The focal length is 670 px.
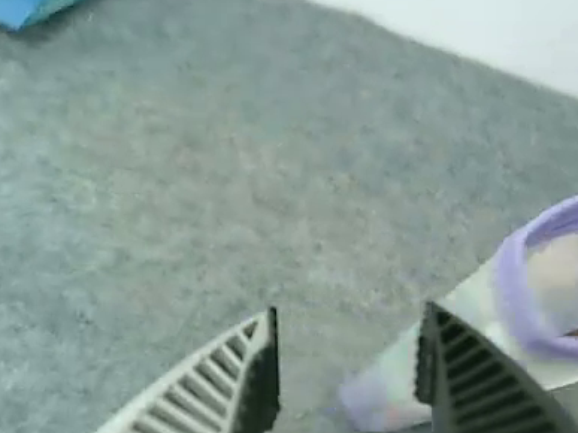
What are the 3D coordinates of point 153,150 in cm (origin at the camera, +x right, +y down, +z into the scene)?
(-8.7, -4.3, 43.8)

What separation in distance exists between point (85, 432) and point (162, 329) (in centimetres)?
6.2

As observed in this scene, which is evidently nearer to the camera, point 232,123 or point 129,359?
point 129,359

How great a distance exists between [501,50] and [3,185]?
0.381 metres

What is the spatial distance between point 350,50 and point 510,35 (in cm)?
12.8

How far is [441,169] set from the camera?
1.536ft

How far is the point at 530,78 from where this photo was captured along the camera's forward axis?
0.546 metres

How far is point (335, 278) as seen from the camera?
399 mm

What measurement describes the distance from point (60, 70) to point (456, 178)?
0.280 meters

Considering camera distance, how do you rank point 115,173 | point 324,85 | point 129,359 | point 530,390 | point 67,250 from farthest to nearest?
point 324,85 → point 115,173 → point 67,250 → point 129,359 → point 530,390

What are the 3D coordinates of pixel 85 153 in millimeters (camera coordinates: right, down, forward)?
(-126, -39, 429)

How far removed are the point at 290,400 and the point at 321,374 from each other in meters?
0.023

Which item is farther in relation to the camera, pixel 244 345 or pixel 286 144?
pixel 286 144

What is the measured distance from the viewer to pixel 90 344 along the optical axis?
353 millimetres

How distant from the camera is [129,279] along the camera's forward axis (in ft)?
1.240

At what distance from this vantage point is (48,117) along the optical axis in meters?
0.442

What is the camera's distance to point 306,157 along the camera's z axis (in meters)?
0.455

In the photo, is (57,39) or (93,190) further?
(57,39)

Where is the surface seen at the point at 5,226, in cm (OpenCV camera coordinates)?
(-15.8, 0.5, 38.9)

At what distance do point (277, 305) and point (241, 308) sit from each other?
0.067 ft

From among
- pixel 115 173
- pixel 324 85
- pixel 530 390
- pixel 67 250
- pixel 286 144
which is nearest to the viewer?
pixel 530 390

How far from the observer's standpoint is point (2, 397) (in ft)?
1.085

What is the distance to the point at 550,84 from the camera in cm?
54.4
